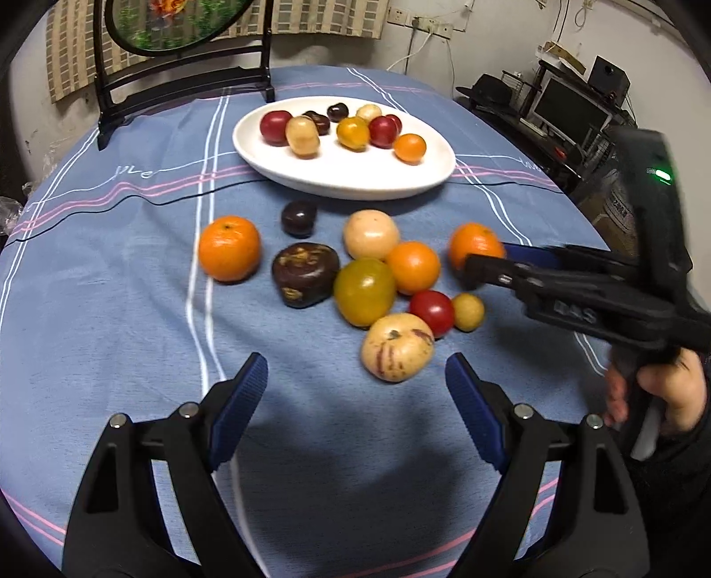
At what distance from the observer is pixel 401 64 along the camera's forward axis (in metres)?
0.957

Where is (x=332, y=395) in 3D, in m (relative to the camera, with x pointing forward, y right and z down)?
(0.146, -0.013, 0.064)

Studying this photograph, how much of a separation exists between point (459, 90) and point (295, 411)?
1.451 metres

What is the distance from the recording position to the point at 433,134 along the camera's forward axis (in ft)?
1.049

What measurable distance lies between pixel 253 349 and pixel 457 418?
13.2cm

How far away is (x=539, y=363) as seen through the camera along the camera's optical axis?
17.6cm

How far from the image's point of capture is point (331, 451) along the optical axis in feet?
0.414

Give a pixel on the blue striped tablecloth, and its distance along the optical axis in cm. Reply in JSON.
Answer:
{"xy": [133, 174], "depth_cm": 23.1}

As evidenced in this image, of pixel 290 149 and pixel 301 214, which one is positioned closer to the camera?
pixel 301 214

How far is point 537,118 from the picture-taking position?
3.580 feet

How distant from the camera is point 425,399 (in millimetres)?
152

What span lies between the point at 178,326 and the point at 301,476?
12.0cm

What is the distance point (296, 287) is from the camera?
0.168 meters

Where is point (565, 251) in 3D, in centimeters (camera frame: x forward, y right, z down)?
(15.7, 15.5, -2.3)

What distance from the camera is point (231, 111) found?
14.21 inches

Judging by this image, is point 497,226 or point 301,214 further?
point 497,226

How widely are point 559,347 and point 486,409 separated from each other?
18.0 centimetres

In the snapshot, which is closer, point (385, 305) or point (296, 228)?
point (385, 305)
